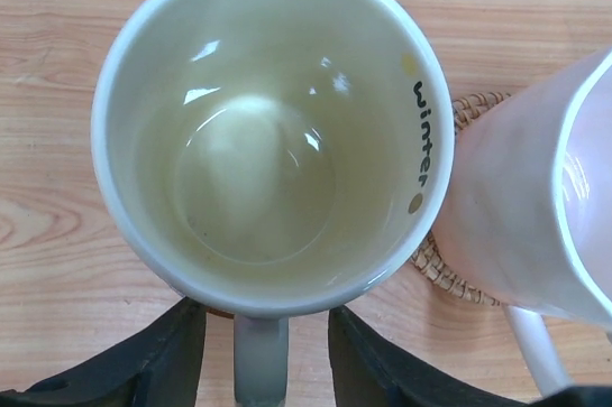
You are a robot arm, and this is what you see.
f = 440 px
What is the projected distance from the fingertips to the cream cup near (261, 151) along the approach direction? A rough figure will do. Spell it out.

Two inches

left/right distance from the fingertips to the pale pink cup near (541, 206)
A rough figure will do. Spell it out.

Three inches to the right

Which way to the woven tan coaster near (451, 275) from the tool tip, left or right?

Right

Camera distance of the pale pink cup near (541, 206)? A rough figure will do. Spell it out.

Five inches

